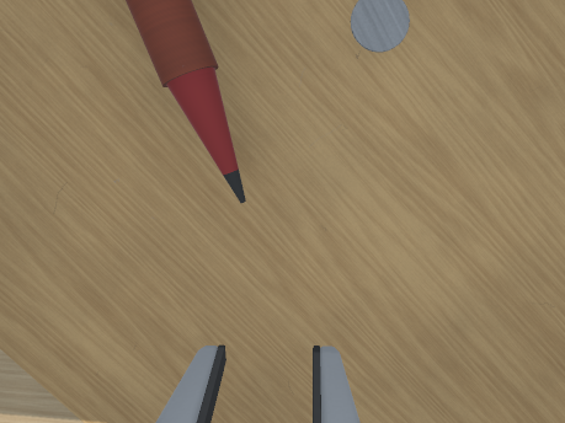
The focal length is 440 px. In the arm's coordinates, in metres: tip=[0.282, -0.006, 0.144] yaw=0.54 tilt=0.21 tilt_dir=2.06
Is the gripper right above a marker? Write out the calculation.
Marker: pixel (177, 48)
Spot straight below the gripper: (281, 274)
Gap right in the picture ≈ -0.030 m
Gap up in the picture ≈ 0.077 m
Picture right, in the arm's axes = (cos(yaw), sin(yaw)) = (cos(0.54), sin(0.54)) = (0.858, 0.514)
Picture up, in the arm's axes = (-sin(yaw), cos(yaw)) = (-0.514, 0.858)
Move = gap right × picture right + gap up × picture up = -0.030 × (0.858, 0.514) + 0.077 × (-0.514, 0.858) = (-0.065, 0.051) m
Goal = tip + move = (0.282, -0.006) + (-0.065, 0.051) = (0.217, 0.045) m
Distance to move = √((-0.065)² + 0.051²) = 0.083 m
Lined up (within 0.02 m)? 0.083 ≥ 0.02, so no
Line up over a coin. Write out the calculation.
Coin: pixel (379, 21)
Spot straight below the gripper: (281, 274)
Gap right in the picture ≈ 0.032 m
Gap up in the picture ≈ 0.089 m
Picture right, in the arm's axes = (cos(yaw), sin(yaw)) = (cos(0.54), sin(0.54)) = (0.858, 0.514)
Picture up, in the arm's axes = (-sin(yaw), cos(yaw)) = (-0.514, 0.858)
Move = gap right × picture right + gap up × picture up = 0.032 × (0.858, 0.514) + 0.089 × (-0.514, 0.858) = (-0.018, 0.093) m
Goal = tip + move = (0.282, -0.006) + (-0.018, 0.093) = (0.264, 0.087) m
Distance to move = √((-0.018)² + 0.093²) = 0.095 m
Lined up to begin with (within 0.02 m)? 0.095 ≥ 0.02, so no
